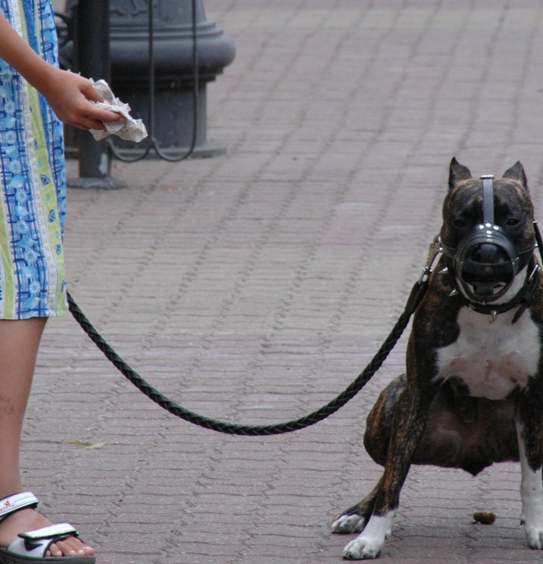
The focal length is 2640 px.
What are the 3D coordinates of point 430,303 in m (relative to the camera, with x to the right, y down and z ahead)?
(0.48, 0.06, 7.91)

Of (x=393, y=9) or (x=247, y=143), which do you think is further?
(x=393, y=9)

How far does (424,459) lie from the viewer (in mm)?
8270

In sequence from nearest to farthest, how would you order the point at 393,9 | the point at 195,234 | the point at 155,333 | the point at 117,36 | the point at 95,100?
the point at 95,100, the point at 155,333, the point at 195,234, the point at 117,36, the point at 393,9

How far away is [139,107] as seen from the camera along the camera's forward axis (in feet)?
66.2

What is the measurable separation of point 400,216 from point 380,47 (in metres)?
10.2

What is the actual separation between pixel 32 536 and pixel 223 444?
8.35ft

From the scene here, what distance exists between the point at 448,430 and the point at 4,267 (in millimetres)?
1572

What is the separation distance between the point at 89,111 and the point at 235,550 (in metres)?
1.58

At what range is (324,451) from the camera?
1002 cm

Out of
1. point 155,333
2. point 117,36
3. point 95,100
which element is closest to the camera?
point 95,100

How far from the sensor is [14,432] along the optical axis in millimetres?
7706

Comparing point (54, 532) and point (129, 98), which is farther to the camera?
point (129, 98)

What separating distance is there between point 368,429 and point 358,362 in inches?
142

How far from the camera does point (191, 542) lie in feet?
27.1

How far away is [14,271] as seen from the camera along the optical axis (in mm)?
7524

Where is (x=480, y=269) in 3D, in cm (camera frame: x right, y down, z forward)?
(58, -3, 727)

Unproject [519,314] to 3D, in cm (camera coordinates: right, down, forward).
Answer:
(72, 10, 770)

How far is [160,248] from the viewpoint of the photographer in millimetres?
15934

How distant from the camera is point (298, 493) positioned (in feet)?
30.0

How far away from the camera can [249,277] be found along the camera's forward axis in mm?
14782

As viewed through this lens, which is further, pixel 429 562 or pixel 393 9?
pixel 393 9

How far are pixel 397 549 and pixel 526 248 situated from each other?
3.82 feet
